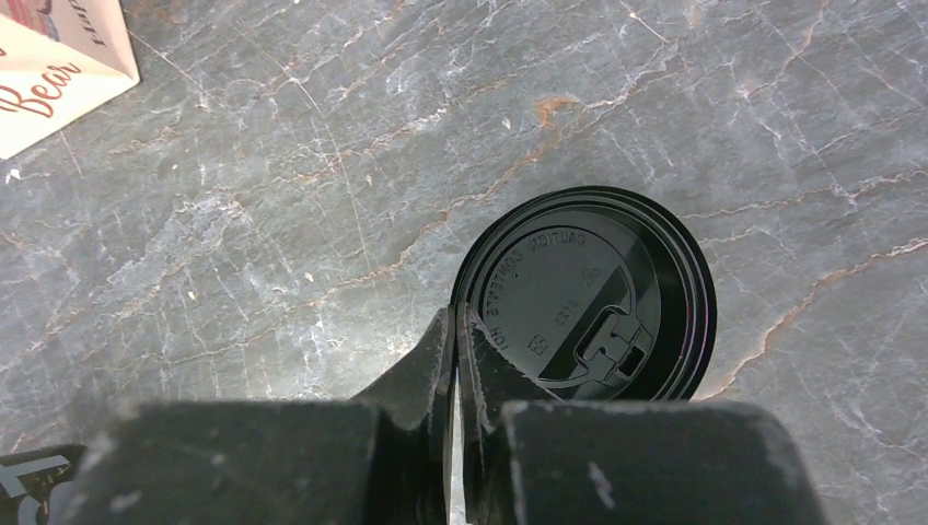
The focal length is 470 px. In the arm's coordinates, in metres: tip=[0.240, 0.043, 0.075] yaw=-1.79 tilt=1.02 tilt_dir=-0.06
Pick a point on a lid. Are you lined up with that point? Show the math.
Lid: at (584, 281)
Going straight down, the gripper lands at: (496, 316)
Offset right in the picture ≈ 0.039 m
Offset up in the picture ≈ 0.015 m
Picture right, in the arm's axes = (cos(yaw), sin(yaw)) = (cos(-1.79), sin(-1.79)) = (-0.217, -0.976)
Picture up, in the arm's axes = (-sin(yaw), cos(yaw)) = (0.976, -0.217)
Move = offset right × picture right + offset up × picture up = 0.039 × (-0.217, -0.976) + 0.015 × (0.976, -0.217) = (0.006, -0.041) m
Target = tip + move = (0.240, 0.043) + (0.006, -0.041) = (0.246, 0.002) m
Length of the move = √(0.006² + (-0.041)²) = 0.041 m
Lined up (within 0.02 m)? 0.041 ≥ 0.02, so no
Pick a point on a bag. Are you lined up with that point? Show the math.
Bag: at (69, 68)
Going straight down, the gripper lands at: (496, 316)
Offset right in the picture ≈ -0.227 m
Offset up in the picture ≈ 0.134 m
Picture right, in the arm's axes = (cos(yaw), sin(yaw)) = (cos(-1.79), sin(-1.79)) = (-0.217, -0.976)
Picture up, in the arm's axes = (-sin(yaw), cos(yaw)) = (0.976, -0.217)
Move = offset right × picture right + offset up × picture up = -0.227 × (-0.217, -0.976) + 0.134 × (0.976, -0.217) = (0.180, 0.192) m
Target = tip + move = (0.240, 0.043) + (0.180, 0.192) = (0.420, 0.235) m
Length of the move = √(0.180² + 0.192²) = 0.263 m
Lined up (within 0.02 m)? 0.263 ≥ 0.02, so no
